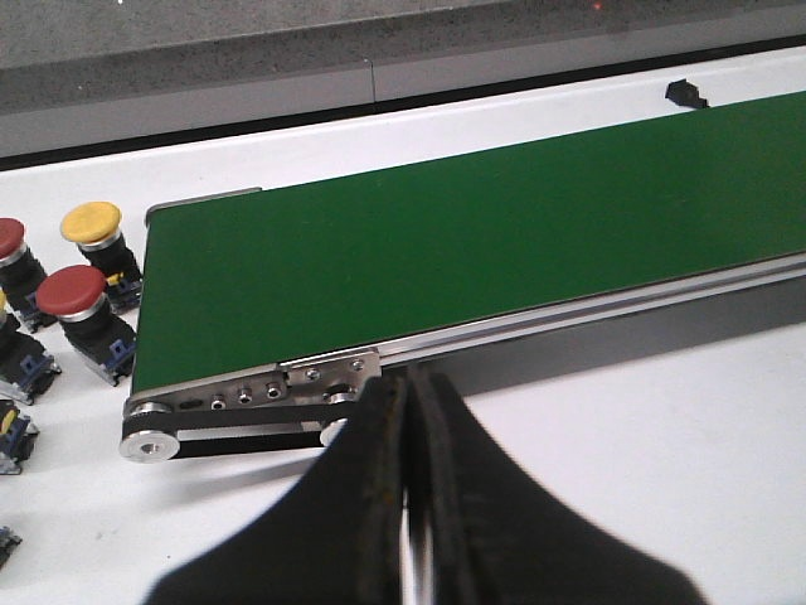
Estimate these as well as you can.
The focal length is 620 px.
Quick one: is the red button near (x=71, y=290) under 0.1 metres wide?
yep
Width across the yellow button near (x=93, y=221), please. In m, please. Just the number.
0.036
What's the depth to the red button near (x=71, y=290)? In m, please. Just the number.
0.364
